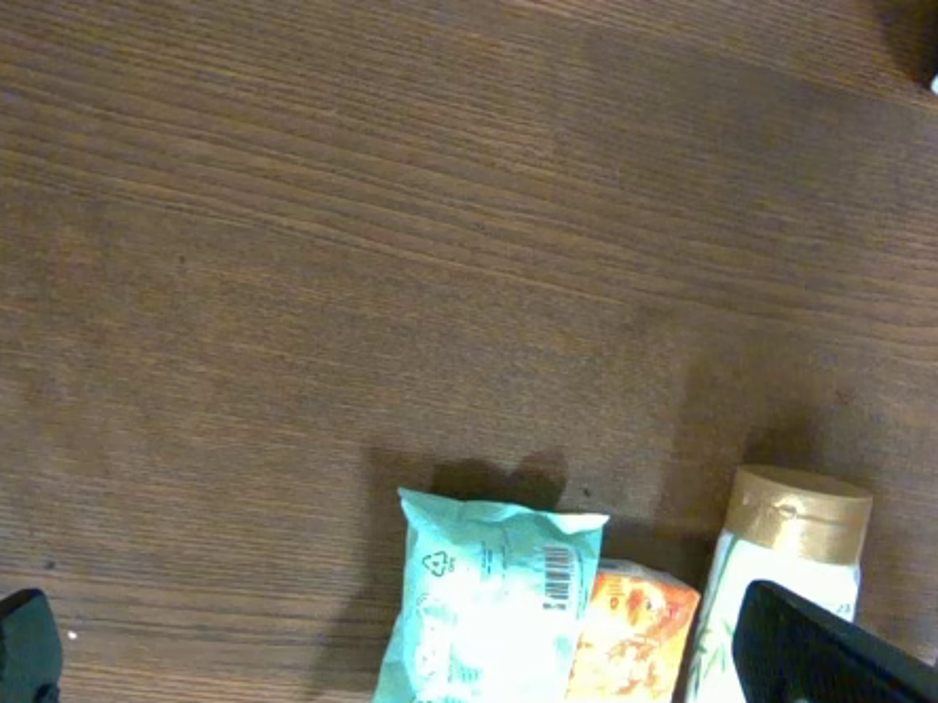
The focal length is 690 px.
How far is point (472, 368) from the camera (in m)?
0.28
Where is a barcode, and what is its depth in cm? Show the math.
Location: (560, 566)
Edge pixels: (559, 547), (559, 609)
Size in the image = 609 − 547 = 62 px
Physical size ≈ 2.2 cm
Depth = focal length × physical size / size in the image = 690 × 2.2 / 62 = 24.5 cm
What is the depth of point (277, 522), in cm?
27.0
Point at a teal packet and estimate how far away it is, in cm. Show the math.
Location: (499, 562)
Edge pixels: (395, 623), (574, 653)
Size in the image = √((574 − 395)² + (653 − 623)²) = 181 px
Physical size ≈ 6.9 cm
Depth = focal length × physical size / size in the image = 690 × 6.9 / 181 = 26.3 cm
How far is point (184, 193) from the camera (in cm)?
25.4
